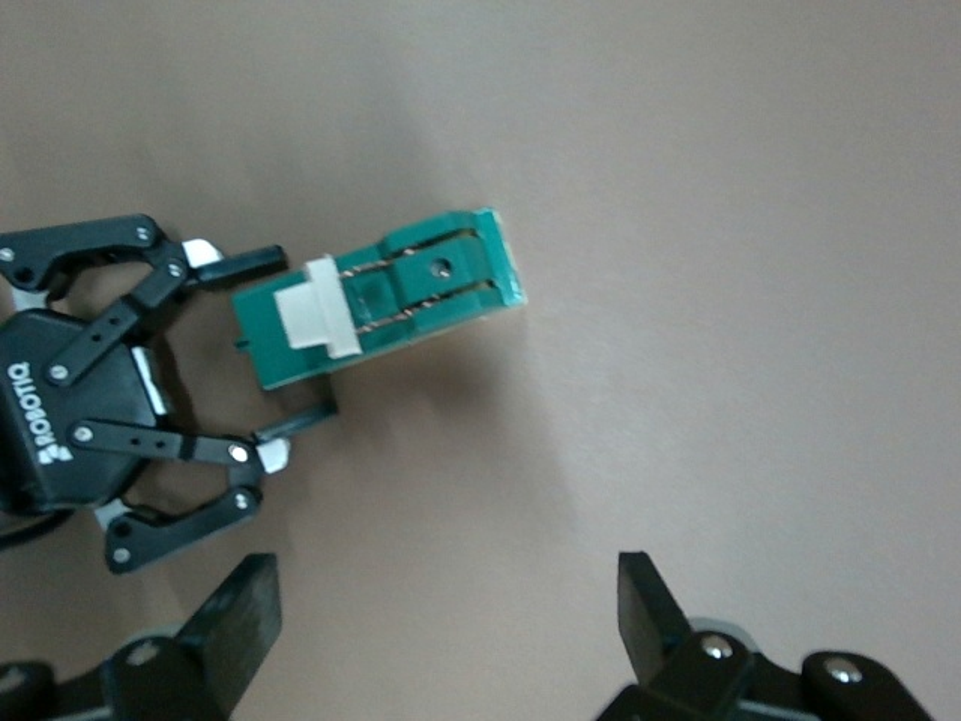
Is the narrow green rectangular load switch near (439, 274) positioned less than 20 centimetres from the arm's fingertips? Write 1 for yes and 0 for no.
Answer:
1
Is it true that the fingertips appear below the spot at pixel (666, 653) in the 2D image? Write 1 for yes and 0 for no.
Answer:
0
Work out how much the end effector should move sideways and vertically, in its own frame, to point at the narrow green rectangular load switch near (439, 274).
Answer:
0.6 centimetres to the left, then 8.7 centimetres up
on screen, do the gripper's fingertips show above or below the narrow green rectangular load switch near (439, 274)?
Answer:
below
